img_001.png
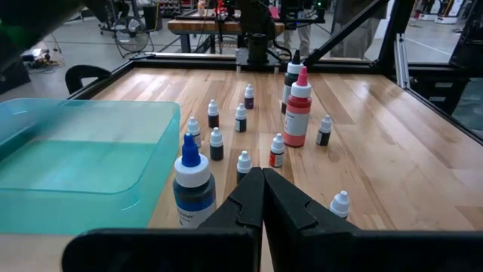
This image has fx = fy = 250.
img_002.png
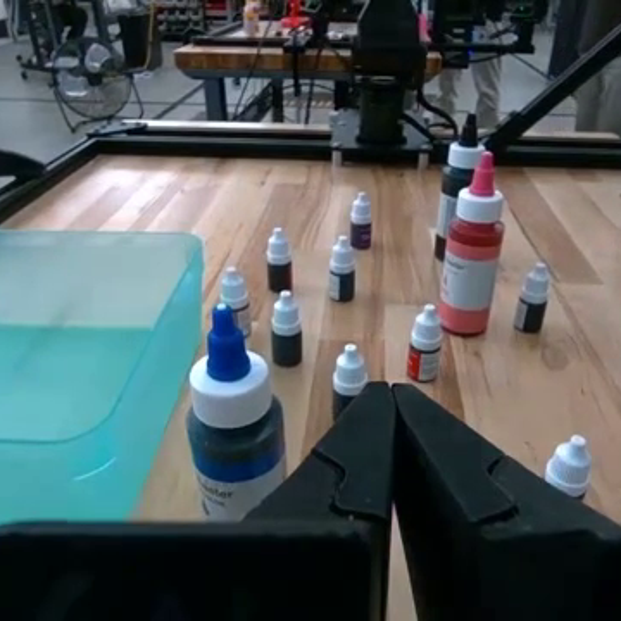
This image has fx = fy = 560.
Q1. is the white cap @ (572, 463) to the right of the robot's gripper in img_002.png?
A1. Yes

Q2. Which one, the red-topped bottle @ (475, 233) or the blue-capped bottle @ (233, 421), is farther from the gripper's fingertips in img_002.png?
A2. The red-topped bottle

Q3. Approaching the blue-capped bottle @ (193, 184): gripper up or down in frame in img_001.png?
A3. Down

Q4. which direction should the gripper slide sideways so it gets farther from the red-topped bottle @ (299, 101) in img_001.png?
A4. Left

